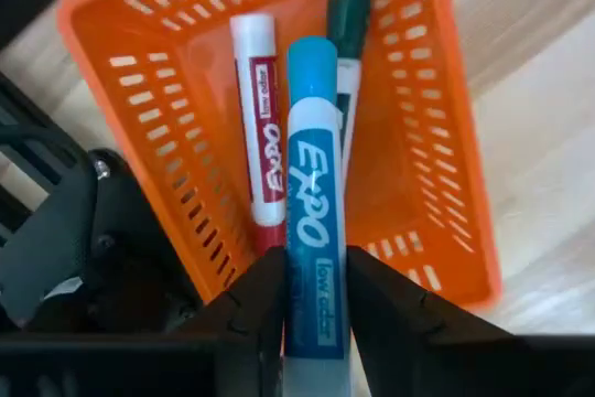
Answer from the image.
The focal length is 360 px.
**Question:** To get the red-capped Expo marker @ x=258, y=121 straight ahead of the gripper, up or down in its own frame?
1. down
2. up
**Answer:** 2

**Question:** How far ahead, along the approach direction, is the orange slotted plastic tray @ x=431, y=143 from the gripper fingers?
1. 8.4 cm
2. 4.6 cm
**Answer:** 2

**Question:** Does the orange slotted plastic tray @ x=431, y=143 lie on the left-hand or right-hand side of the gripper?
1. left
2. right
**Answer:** 2

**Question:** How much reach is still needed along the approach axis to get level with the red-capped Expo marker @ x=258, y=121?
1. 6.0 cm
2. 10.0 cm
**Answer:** 1

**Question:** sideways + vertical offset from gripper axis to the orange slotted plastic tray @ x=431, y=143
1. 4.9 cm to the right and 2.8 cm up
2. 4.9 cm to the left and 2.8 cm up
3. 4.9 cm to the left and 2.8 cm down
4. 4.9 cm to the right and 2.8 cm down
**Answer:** 1

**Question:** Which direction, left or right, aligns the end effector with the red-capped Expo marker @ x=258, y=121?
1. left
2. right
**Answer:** 1

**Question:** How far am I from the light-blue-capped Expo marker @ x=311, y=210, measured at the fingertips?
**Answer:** 2.4 cm.

